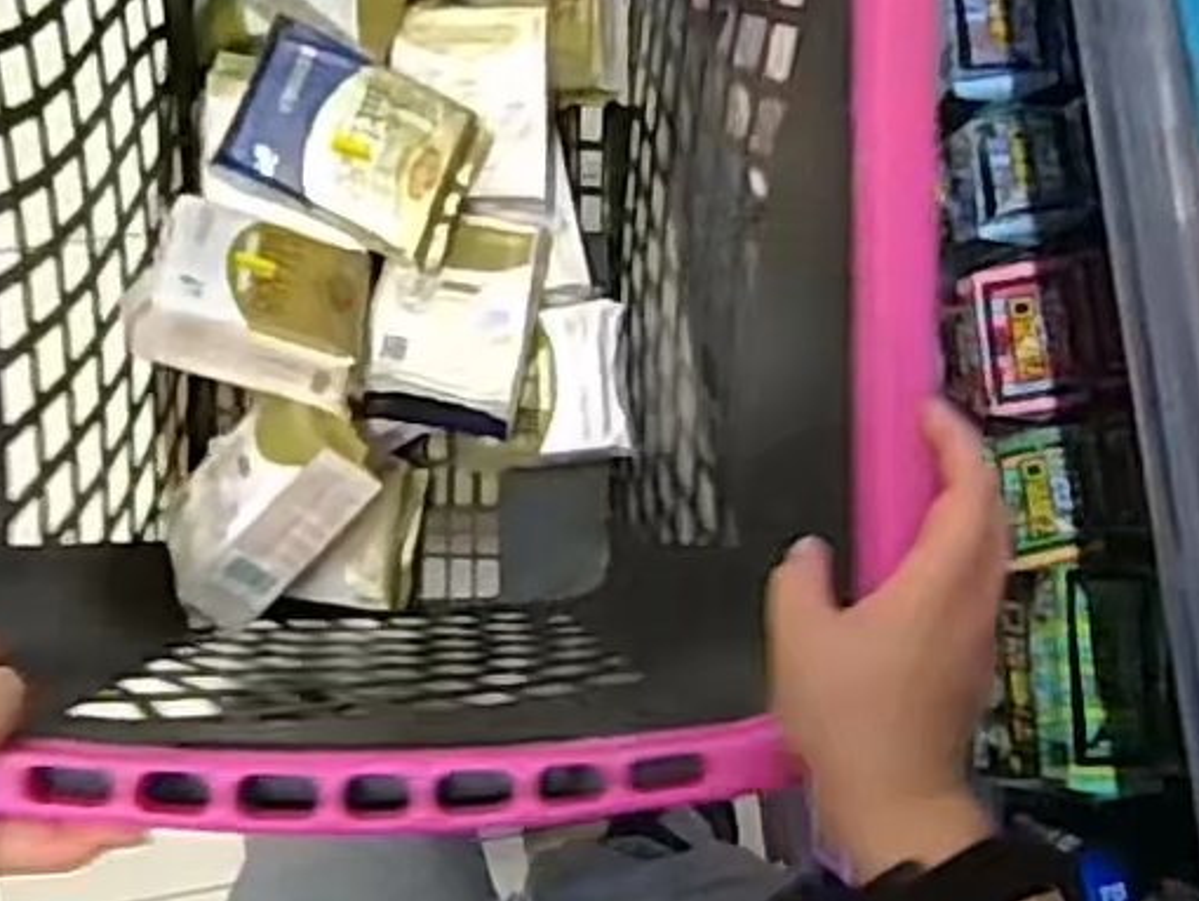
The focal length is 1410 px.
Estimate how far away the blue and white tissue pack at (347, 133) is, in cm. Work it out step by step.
Edge pixels: (237, 104), (467, 196)
Real size ~ 13.5 cm
Size in pixels = sqrt((467 - 237)**2 + (196 - 104)**2) = 248 px
Depth = focal length * real size / size in pixels = 1410 * 13.5 / 248 = 76.8 cm
